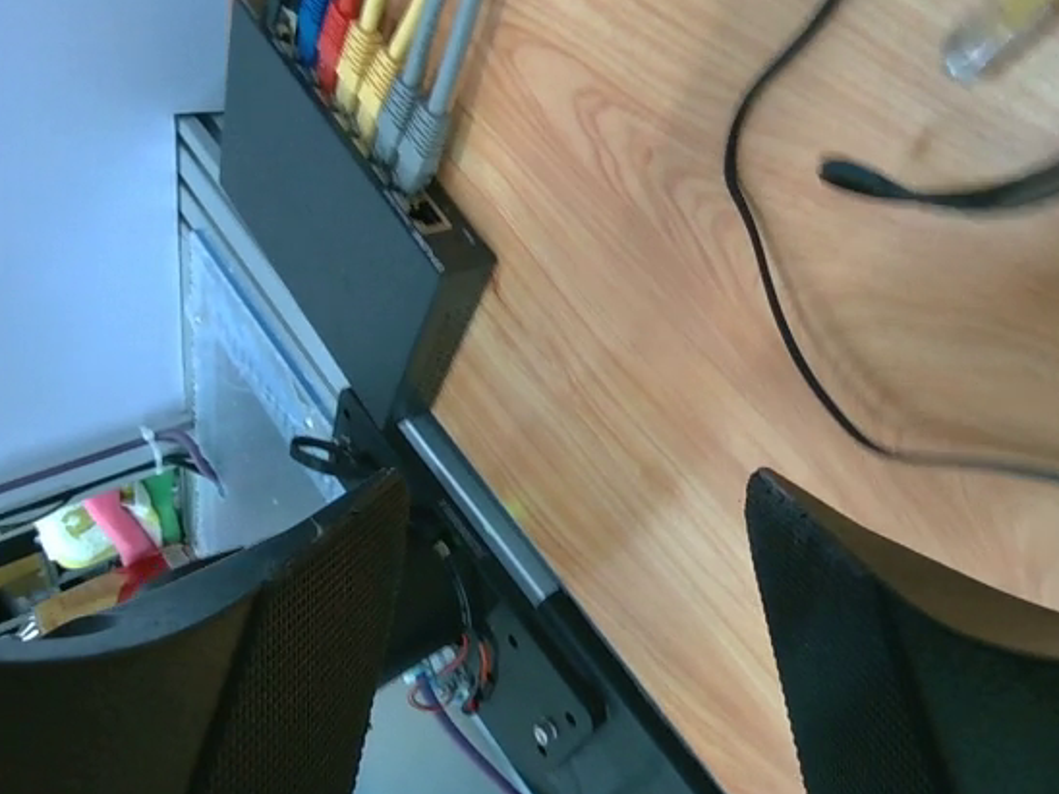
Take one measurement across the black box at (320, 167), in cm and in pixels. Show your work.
Physical size ≈ 16.4 cm
Endpoints: (230, 32), (450, 362)
Size in the image = √((450 − 230)² + (362 − 32)²) = 397 px
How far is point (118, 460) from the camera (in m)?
0.587
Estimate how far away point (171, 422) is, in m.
0.618
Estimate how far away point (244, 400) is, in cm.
49.8
